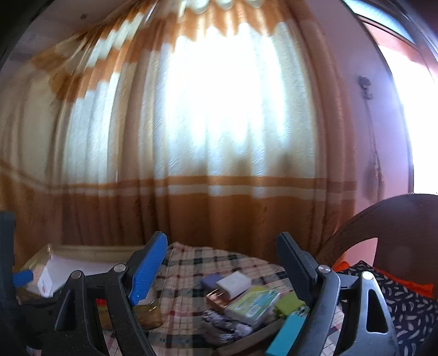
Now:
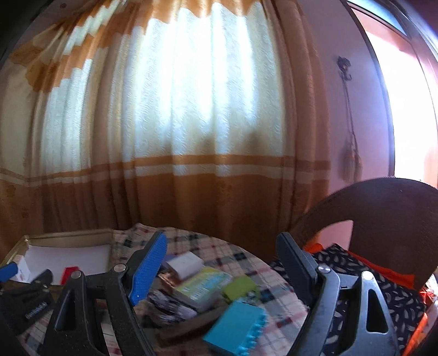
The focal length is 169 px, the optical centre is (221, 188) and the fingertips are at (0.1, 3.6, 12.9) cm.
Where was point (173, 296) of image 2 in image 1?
[225, 314]
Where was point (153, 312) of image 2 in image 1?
[208, 331]
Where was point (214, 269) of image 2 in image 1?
[261, 287]
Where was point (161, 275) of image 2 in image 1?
[208, 295]
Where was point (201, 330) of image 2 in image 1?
[263, 343]
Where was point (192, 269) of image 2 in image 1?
[240, 288]
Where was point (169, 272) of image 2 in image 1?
[216, 292]
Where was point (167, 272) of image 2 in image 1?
[215, 292]
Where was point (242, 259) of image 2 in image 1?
[284, 278]
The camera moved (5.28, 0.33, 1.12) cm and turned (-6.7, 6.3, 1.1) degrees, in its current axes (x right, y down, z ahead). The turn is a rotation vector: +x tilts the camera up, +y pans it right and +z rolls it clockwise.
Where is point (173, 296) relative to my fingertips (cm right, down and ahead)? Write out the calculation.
Same point in image 1: (225, 314)
Lens distortion: too large to triangulate
Depth ≈ 19.1 cm
Right of the camera ≈ -6.5 cm
Down from the camera ≈ 14.8 cm
From the fingertips = (right, down, depth) - fingertips = (-6.5, 14.8, 19.1) - (0.1, 3.6, 12.9) = (-6.6, 11.2, 6.2) cm
If I closed now, would that point be between the fingertips? no
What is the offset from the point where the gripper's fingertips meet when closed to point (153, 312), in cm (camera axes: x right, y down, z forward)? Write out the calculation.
Same point in image 1: (208, 331)
Lens distortion: too large to triangulate
Depth ≈ 14.4 cm
Right of the camera ≈ -7.8 cm
Down from the camera ≈ 14.3 cm
From the fingertips = (right, down, depth) - fingertips = (-7.8, 14.3, 14.4) - (0.1, 3.6, 12.9) = (-7.9, 10.7, 1.5) cm
If I closed now, would that point be between the fingertips? no
